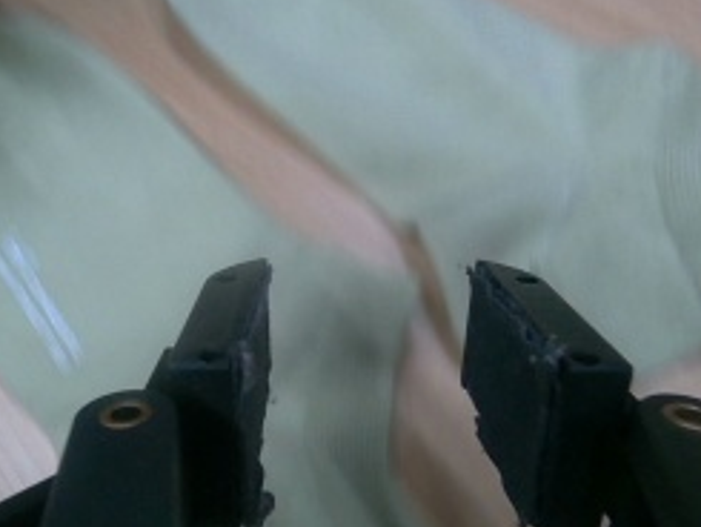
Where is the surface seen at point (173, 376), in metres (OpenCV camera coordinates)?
(-0.021, 0.013, 0.072)

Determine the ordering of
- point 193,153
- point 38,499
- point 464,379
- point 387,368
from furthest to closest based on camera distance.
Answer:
point 193,153 > point 387,368 > point 464,379 > point 38,499

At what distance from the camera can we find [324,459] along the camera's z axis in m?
0.136

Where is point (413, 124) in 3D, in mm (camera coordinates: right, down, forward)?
(17, -38, 174)

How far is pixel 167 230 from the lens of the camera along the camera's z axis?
163 mm

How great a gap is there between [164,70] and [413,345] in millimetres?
115

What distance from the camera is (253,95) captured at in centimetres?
18.3

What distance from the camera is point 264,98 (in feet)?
0.598

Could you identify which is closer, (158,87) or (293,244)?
(293,244)

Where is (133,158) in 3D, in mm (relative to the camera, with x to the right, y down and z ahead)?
(-62, -30, 173)

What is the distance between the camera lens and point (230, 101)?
0.183 m

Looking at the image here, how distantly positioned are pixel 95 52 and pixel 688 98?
0.174 meters

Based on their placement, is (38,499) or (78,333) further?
(78,333)

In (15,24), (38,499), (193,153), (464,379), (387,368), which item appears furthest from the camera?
(15,24)

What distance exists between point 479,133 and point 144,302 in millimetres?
99

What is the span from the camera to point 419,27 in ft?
0.622

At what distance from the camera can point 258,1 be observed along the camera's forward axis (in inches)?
7.85

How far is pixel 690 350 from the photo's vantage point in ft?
0.468

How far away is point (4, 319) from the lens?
6.10 inches

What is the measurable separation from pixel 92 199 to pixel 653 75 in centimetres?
15.7

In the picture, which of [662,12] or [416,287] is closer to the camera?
[416,287]

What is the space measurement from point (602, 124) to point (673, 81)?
0.95 inches

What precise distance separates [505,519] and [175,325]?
8.7cm
